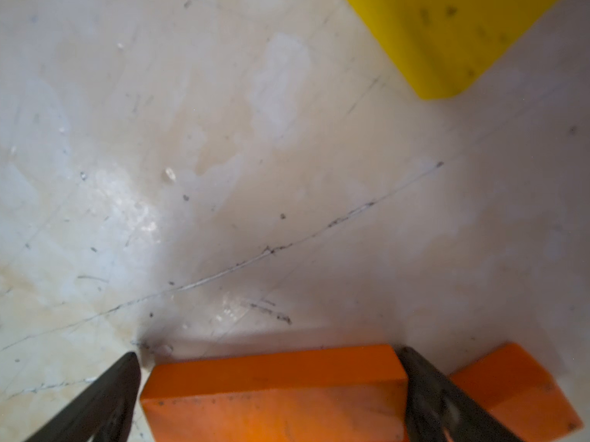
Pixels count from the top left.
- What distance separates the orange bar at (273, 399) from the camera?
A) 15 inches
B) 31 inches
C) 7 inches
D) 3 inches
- D
